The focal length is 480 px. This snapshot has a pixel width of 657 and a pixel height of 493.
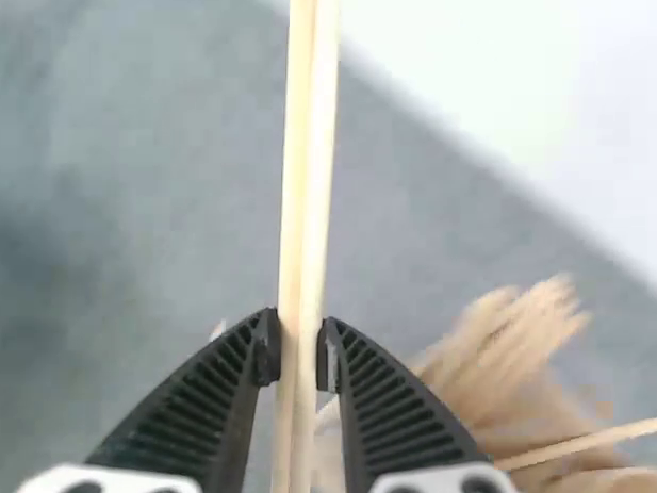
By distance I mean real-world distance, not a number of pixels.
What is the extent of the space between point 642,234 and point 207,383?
485mm

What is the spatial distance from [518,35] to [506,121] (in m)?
0.078

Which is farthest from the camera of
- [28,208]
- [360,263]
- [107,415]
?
[360,263]

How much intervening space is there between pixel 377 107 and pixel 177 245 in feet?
0.782

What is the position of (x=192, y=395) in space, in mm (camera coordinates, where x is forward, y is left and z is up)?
(93, 26, -29)

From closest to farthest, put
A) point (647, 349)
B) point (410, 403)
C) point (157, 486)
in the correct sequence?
1. point (157, 486)
2. point (410, 403)
3. point (647, 349)

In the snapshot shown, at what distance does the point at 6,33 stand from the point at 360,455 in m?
0.451

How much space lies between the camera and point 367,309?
0.380m

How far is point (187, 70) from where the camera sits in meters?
0.425

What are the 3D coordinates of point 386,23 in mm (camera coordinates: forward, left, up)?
(433, -52, 200)

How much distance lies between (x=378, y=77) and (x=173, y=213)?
0.793ft

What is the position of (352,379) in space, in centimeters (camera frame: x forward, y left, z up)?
(10.2, -0.5, -2.8)

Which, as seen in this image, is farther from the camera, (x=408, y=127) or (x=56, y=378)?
(x=408, y=127)

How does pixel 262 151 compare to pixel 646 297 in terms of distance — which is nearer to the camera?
pixel 262 151

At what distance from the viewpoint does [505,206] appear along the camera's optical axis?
1.553 feet

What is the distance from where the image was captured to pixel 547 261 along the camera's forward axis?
0.457 metres

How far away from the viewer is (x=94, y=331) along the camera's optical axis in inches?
12.42

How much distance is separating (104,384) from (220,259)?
0.372 feet

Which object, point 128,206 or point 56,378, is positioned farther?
point 128,206

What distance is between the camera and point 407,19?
422 millimetres

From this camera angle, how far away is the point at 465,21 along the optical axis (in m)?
0.400

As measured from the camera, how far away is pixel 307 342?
0.404ft

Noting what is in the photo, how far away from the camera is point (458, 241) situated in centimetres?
43.6
